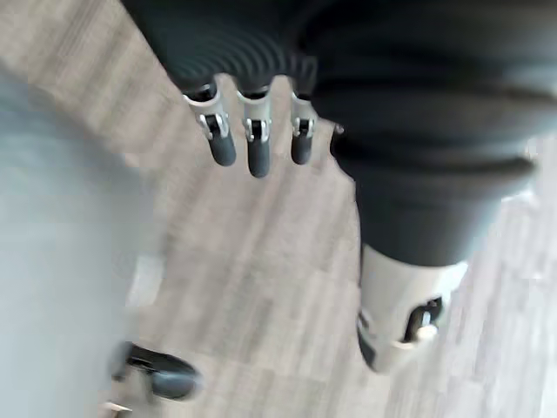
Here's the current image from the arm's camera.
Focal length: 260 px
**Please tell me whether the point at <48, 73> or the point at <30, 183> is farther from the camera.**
point at <48, 73>

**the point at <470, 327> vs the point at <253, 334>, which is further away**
point at <470, 327>

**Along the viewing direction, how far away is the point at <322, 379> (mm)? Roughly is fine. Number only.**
662

